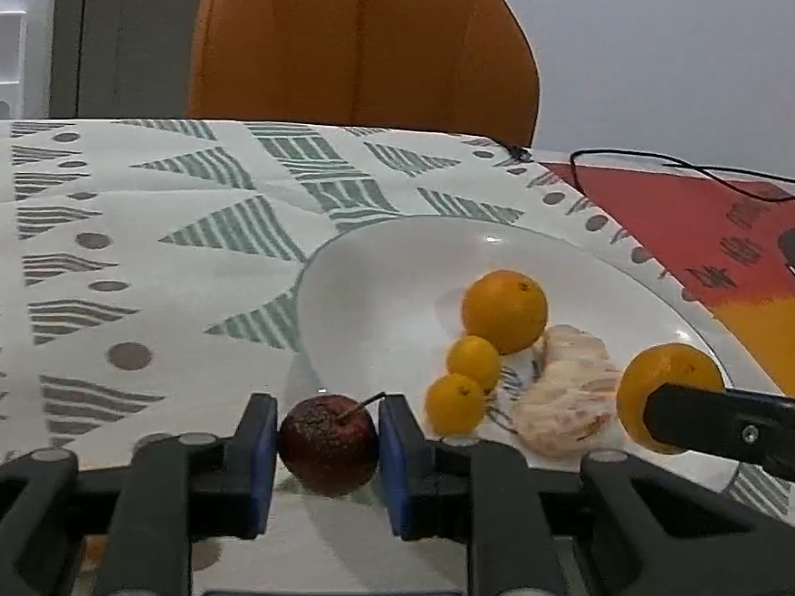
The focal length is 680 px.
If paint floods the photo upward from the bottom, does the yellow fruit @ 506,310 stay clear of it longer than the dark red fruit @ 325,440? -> Yes.
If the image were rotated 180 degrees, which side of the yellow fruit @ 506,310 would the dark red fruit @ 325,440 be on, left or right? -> Right.
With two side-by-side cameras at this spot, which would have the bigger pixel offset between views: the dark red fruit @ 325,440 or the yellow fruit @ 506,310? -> The dark red fruit.
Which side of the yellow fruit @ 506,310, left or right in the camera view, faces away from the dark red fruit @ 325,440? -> Right.
